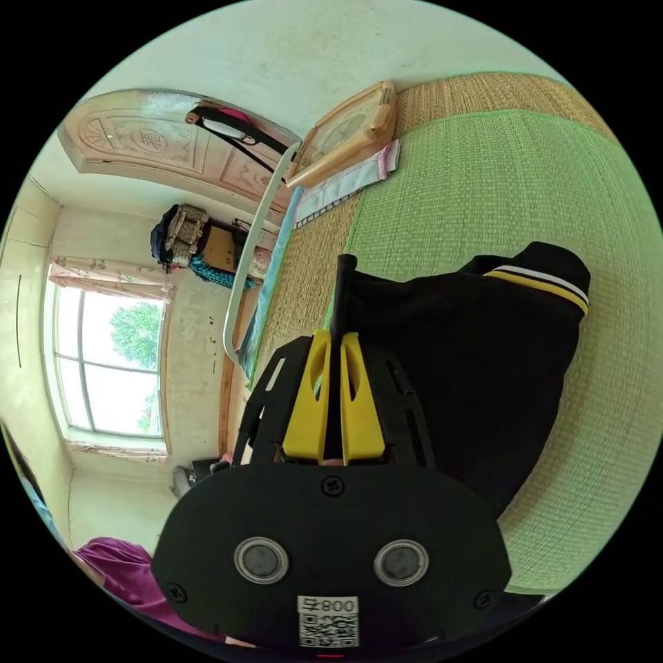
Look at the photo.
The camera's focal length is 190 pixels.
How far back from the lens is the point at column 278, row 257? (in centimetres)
58.0 centimetres
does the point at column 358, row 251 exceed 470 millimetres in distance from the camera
Nope
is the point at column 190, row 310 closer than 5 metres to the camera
Yep
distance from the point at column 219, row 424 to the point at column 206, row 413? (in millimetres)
301 millimetres
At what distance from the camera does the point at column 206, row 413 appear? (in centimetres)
233.8 centimetres
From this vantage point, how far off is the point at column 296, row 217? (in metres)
0.520 metres
